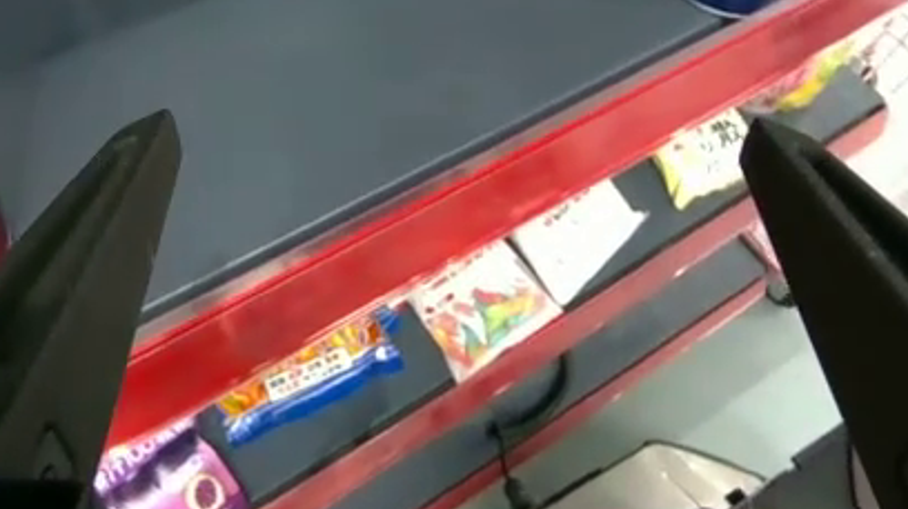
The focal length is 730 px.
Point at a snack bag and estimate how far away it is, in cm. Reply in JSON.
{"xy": [326, 372], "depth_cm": 65.0}
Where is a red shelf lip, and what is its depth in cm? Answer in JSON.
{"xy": [439, 507], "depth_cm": 102.6}
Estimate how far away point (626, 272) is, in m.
0.754
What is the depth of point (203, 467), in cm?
61.9
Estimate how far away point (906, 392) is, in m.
0.087
